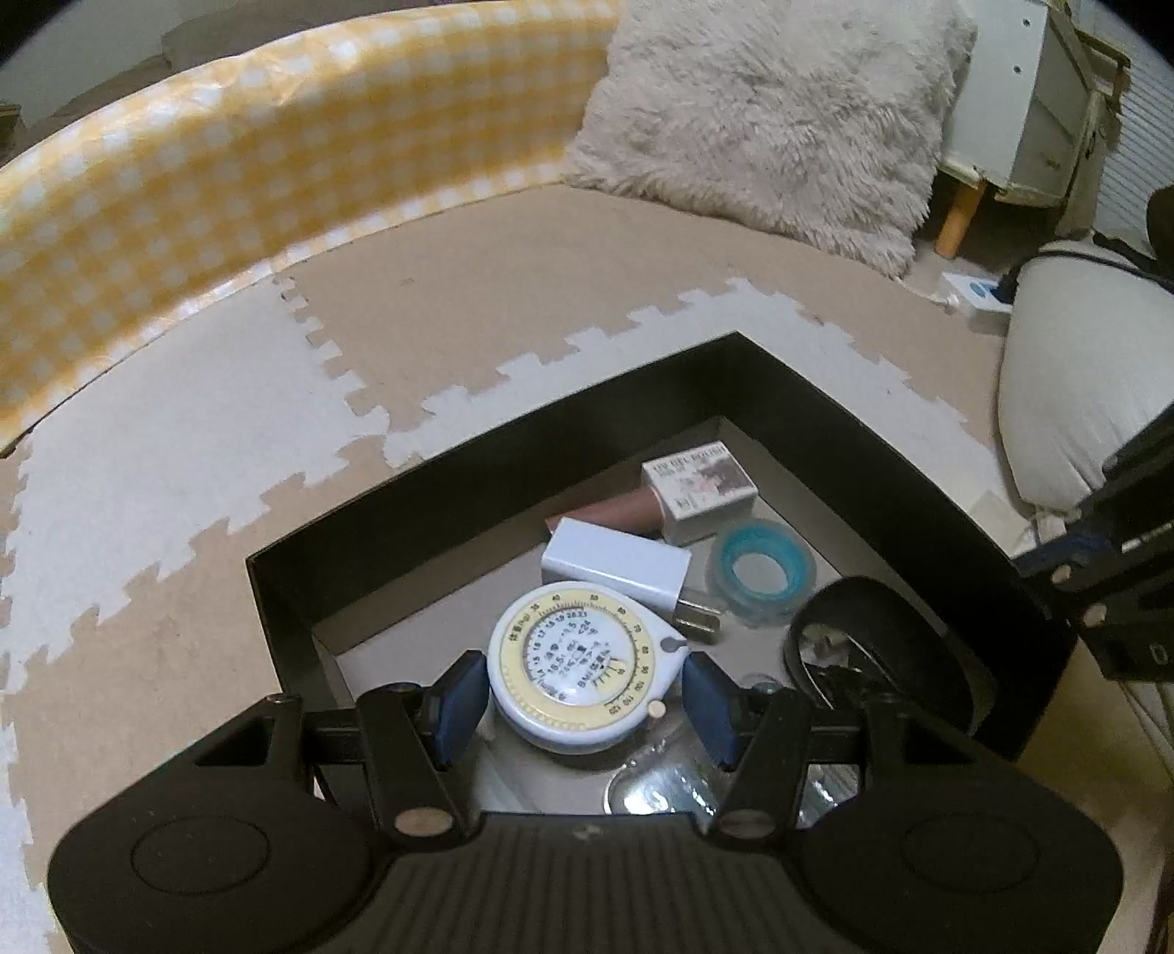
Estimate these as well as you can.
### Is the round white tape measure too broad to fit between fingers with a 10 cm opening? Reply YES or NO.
NO

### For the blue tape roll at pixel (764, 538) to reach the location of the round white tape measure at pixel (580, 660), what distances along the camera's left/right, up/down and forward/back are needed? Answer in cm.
7.3 cm left / 3.3 cm down / 6.5 cm back

